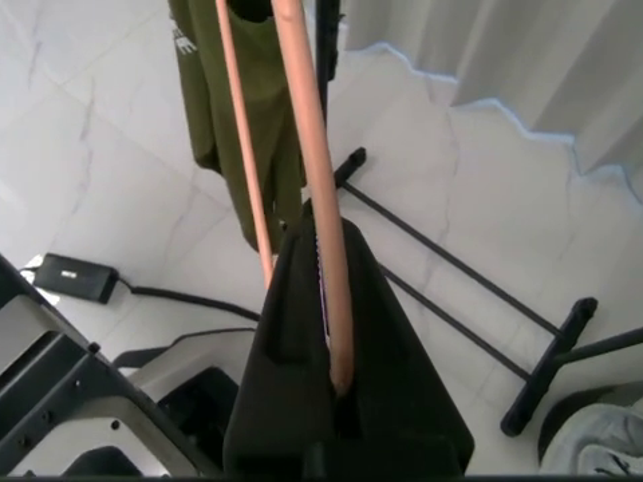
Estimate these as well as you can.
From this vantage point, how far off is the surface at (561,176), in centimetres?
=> Roughly 131.4 cm
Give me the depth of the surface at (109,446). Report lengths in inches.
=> Roughly 13.2 in
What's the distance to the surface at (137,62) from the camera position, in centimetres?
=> Roughly 142.9 cm
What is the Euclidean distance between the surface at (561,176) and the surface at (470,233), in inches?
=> Roughly 13.3 in
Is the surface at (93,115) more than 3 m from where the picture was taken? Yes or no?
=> No
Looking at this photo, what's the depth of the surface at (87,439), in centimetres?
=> Roughly 33.4 cm
